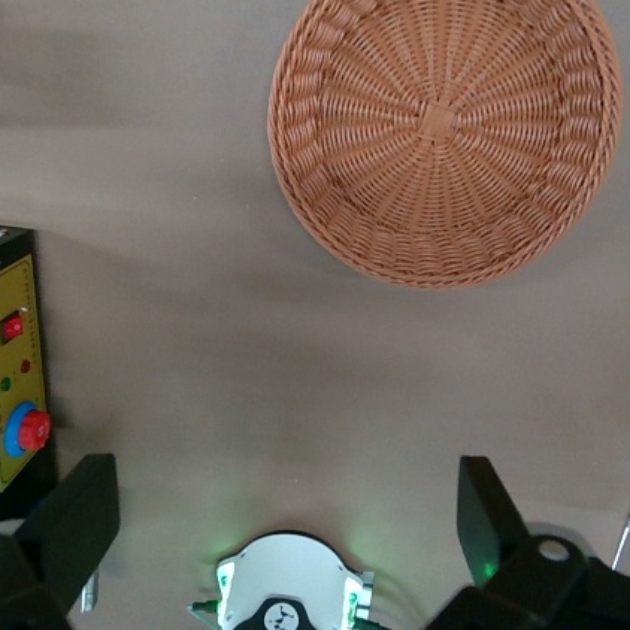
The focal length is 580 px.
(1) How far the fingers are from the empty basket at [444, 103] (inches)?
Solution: 16.8 in
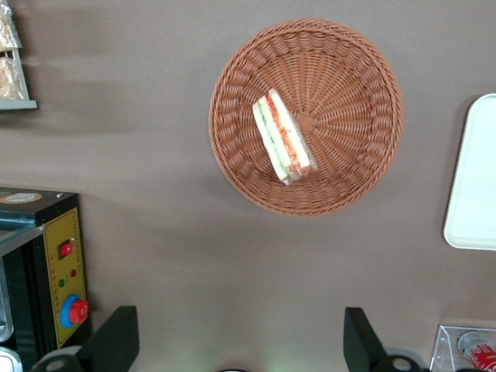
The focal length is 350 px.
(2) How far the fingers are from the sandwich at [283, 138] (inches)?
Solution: 14.4 in
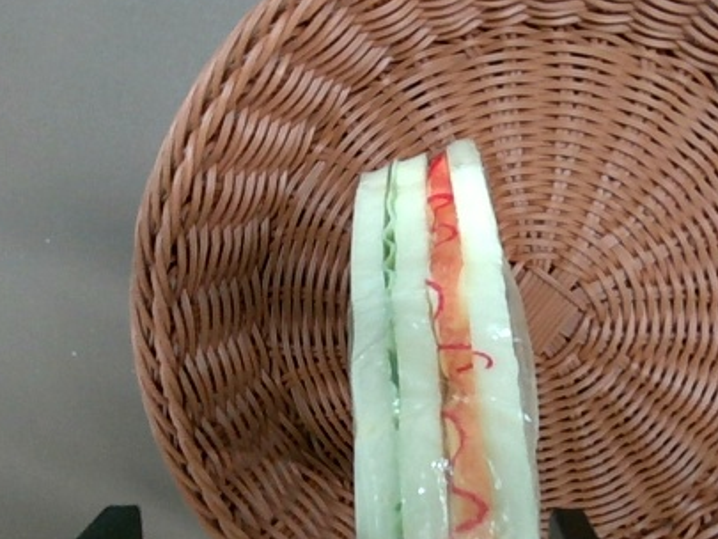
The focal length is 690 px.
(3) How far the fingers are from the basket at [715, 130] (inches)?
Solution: 7.9 in
